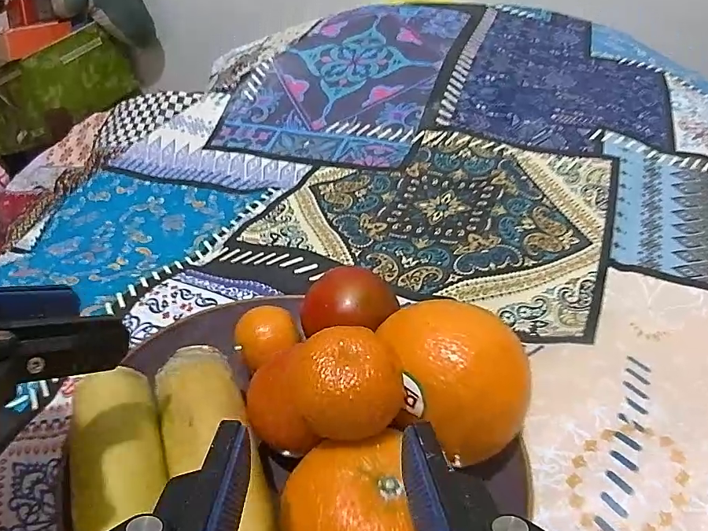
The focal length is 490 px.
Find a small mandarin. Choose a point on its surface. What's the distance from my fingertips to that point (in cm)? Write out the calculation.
Where the fingertips would meet: pixel (326, 454), depth ≈ 12.9 cm
Small mandarin: pixel (266, 337), depth ≈ 21.3 cm
Ahead = object depth - fingertip depth = 21.3 - 12.9 = 8.4 cm
Right of the fingertips ≈ -2.6 cm
Down from the fingertips ≈ -2.9 cm
Total distance = √(ahead² + right² + down²) = √(8.4² + (-2.6)² + (-2.9)²) = 9.3 cm
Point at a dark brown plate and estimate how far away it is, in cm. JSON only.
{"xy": [518, 483], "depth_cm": 17.8}
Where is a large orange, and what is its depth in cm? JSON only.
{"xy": [352, 522], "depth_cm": 14.0}
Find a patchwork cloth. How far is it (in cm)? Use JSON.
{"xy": [691, 428], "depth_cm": 16.5}
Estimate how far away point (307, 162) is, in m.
0.397
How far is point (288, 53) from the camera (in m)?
0.460
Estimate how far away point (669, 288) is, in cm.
23.8
